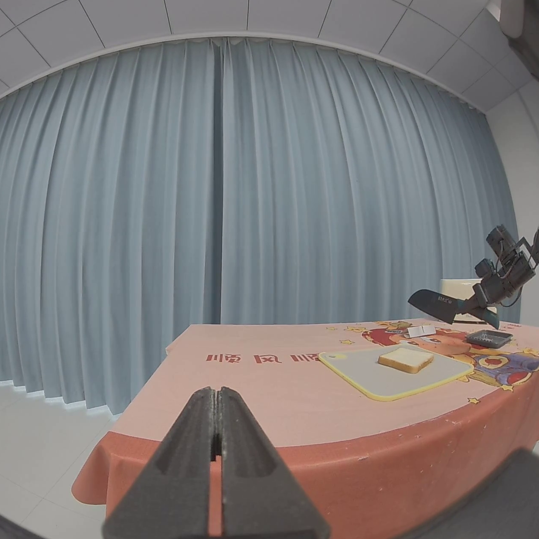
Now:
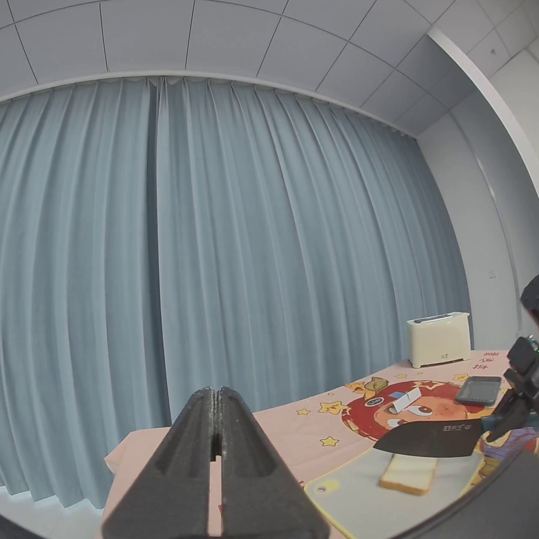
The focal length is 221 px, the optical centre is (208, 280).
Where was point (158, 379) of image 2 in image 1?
[213, 304]
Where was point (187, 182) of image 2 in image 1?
[251, 136]
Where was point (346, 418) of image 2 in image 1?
[365, 335]
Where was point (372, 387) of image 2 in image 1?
[396, 325]
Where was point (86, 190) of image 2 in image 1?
[159, 141]
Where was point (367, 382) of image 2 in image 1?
[393, 322]
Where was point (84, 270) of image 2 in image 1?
[157, 208]
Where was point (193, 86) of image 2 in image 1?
[255, 46]
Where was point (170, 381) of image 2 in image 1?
[223, 306]
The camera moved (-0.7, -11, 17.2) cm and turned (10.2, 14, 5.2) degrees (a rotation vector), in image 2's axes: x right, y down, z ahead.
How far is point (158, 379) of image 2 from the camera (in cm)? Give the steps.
Same point in image 1: (213, 304)
Lens distortion: too large to triangulate
Estimated depth: about 97.0 cm
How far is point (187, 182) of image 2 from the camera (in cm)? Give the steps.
Same point in image 1: (251, 136)
Lens distortion: too large to triangulate
Estimated depth: about 118.2 cm
